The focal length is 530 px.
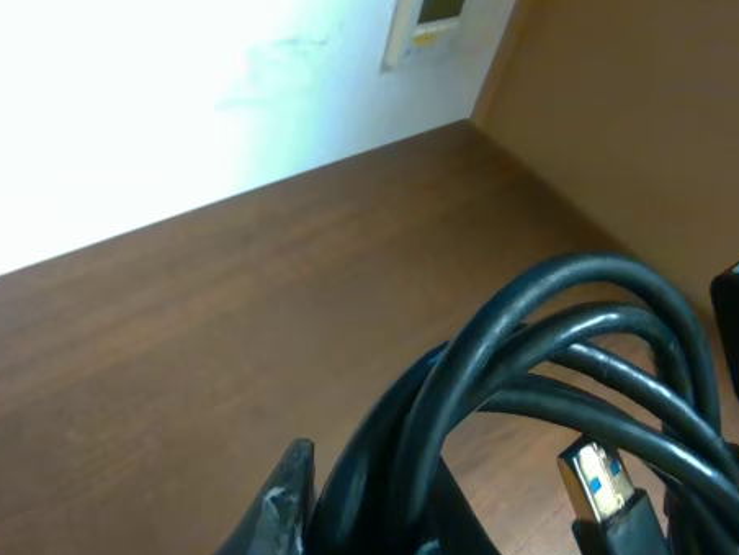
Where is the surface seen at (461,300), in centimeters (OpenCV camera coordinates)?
(10.9, 2.7, 62.9)

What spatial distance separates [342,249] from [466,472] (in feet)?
0.95

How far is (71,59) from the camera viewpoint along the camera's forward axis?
0.43m

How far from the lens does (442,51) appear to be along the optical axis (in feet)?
2.39

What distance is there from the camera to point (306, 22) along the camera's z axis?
55.7 centimetres

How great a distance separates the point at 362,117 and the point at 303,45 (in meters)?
0.16

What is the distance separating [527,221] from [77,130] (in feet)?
1.84

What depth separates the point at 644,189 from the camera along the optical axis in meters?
0.72

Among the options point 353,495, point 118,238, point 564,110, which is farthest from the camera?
point 564,110

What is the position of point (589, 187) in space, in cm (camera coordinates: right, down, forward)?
(32.6, -13.3, 78.4)

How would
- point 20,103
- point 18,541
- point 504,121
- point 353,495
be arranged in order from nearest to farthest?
point 353,495, point 18,541, point 20,103, point 504,121

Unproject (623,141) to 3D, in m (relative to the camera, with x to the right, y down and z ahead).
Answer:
(0.349, -0.186, 0.724)

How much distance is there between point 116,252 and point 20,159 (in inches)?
5.45

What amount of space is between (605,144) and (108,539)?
0.74 metres

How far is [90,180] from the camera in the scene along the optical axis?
1.703 ft

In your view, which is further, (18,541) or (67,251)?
(67,251)

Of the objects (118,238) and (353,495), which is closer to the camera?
(353,495)

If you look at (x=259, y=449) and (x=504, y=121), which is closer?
(x=259, y=449)

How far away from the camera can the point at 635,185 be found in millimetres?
731

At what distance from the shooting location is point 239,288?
574mm

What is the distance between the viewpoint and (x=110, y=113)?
1.590ft

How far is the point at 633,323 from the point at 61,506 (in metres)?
0.45

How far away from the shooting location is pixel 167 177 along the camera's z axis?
0.58 meters
